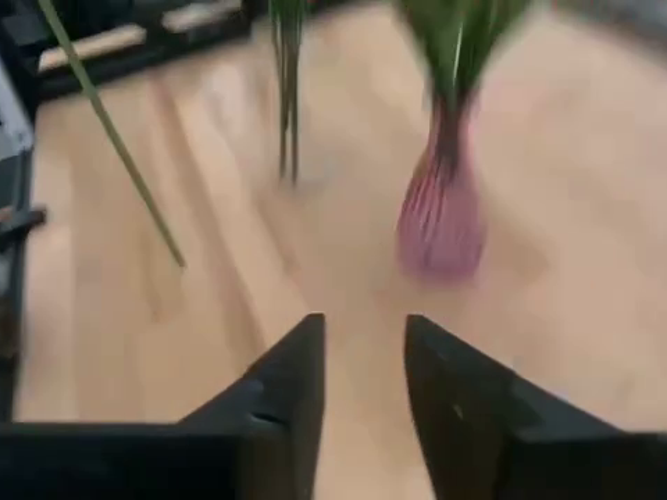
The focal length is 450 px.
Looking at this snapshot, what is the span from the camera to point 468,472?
6.9 centimetres

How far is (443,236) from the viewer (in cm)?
33.1

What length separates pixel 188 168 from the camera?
0.489m

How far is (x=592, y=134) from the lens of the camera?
445 millimetres

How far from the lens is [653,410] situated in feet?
0.890

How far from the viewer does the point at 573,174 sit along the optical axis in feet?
1.351

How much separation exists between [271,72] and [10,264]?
0.388m

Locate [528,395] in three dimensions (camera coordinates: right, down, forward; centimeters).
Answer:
(2.9, 2.2, 6.8)

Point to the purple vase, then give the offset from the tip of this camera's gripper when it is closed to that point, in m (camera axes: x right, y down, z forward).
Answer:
(443,222), offset (0.070, -0.038, 0.213)

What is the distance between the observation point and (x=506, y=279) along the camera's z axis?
0.345 meters

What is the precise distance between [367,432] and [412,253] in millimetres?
141

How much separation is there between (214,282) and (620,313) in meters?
0.309

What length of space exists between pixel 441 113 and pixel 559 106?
0.290 meters

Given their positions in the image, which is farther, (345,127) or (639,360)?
(345,127)

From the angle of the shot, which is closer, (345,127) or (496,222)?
(496,222)

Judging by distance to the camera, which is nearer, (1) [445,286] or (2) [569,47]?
(1) [445,286]

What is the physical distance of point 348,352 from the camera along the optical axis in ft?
1.053

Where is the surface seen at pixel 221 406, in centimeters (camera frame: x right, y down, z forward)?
(-1.6, 2.2, 6.2)
